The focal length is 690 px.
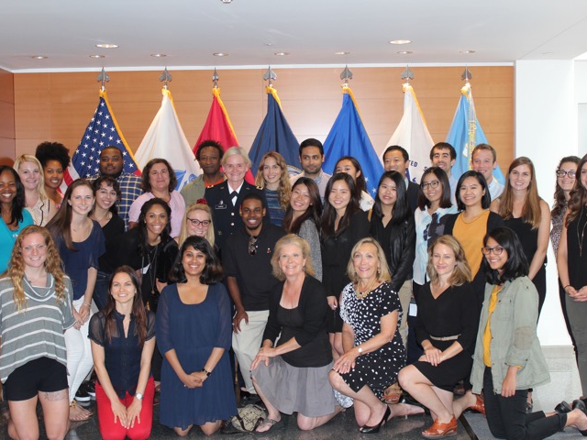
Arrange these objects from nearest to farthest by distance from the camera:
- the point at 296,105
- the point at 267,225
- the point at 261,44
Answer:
the point at 267,225
the point at 261,44
the point at 296,105

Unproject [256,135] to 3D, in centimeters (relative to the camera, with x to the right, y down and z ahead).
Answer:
(-35, -81, 655)

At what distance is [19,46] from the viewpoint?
17.9 ft

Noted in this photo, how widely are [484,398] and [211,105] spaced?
3774 mm

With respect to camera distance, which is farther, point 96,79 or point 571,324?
point 96,79

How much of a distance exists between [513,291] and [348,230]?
115 centimetres

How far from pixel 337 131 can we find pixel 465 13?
6.59ft

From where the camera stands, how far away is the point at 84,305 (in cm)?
452

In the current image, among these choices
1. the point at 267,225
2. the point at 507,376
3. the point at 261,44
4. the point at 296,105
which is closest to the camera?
the point at 507,376

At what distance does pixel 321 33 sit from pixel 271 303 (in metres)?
2.12

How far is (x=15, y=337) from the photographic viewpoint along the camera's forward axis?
3.91 meters

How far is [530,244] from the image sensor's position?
4666mm

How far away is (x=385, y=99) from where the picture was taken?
6.62 metres

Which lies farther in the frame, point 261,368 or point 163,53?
point 163,53

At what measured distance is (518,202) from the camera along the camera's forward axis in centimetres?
474

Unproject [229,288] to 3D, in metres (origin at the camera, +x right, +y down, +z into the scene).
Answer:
(-0.43, 0.47, 4.69)

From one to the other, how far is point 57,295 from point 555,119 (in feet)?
15.2

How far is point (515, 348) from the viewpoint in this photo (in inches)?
156

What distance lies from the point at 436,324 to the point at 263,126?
2843mm

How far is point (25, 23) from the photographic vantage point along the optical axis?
4.67 meters

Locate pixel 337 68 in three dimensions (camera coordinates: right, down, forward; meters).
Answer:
(0.42, -1.45, 6.59)

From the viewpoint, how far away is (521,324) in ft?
13.0

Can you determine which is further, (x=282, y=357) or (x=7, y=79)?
(x=7, y=79)
